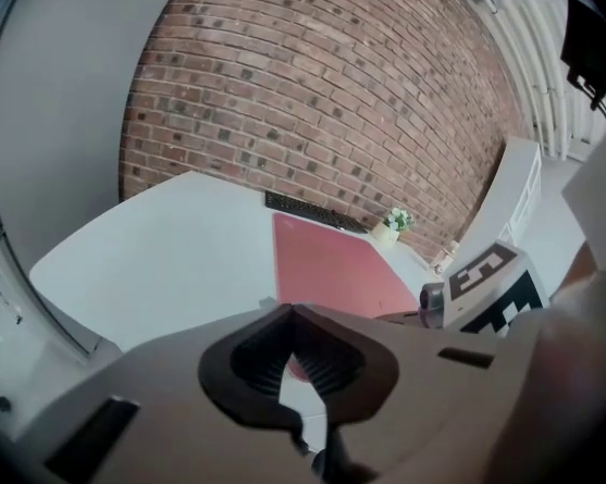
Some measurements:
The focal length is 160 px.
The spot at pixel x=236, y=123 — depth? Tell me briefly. Estimated at 466 mm.
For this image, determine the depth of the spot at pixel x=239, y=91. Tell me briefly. About 405 mm from the camera.
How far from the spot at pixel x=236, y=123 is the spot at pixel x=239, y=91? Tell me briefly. My estimate is 116 mm.
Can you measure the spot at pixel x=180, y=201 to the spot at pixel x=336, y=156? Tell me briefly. Close to 580 mm.
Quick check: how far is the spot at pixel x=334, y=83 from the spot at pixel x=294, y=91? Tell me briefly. Best guess: 159 mm.
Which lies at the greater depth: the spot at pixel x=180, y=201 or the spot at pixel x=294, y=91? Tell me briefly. The spot at pixel x=294, y=91 is further.
